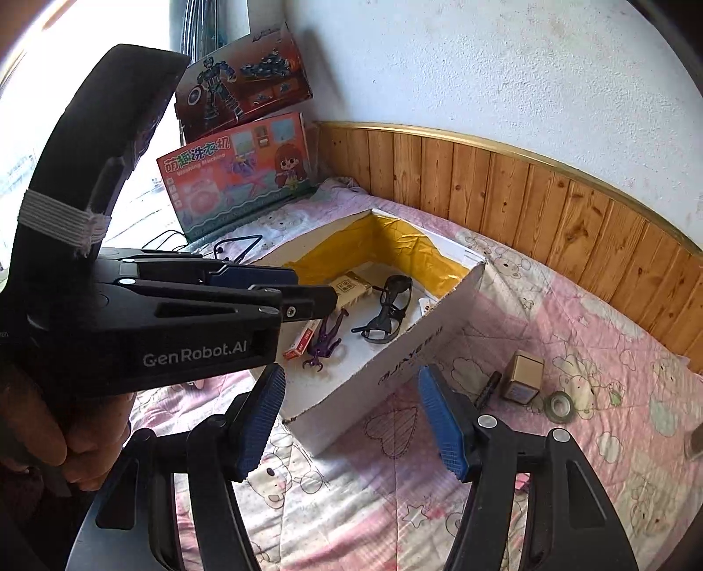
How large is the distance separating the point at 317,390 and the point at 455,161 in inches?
19.62

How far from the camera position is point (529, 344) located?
13.42 inches

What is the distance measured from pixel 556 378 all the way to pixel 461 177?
16.75 inches

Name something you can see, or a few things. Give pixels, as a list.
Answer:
- small brown box (523, 376)

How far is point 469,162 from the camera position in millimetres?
463

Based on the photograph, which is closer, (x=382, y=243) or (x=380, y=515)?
(x=380, y=515)

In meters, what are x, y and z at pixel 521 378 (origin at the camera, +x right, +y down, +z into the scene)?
(0.194, 0.096, 0.254)

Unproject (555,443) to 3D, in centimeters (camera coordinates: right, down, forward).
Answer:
(6.4, 4.7, 5.7)

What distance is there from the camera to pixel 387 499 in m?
0.212

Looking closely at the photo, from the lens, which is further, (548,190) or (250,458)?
(548,190)

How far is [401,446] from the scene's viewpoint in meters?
0.254

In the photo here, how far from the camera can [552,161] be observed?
1.118 ft

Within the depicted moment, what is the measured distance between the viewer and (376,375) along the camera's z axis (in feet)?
0.772

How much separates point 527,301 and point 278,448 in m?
0.450

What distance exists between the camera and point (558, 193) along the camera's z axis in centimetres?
36.3

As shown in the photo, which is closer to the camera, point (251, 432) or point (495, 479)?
point (495, 479)

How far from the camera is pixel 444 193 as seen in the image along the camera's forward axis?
0.551 m

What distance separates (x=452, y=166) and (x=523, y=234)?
208mm
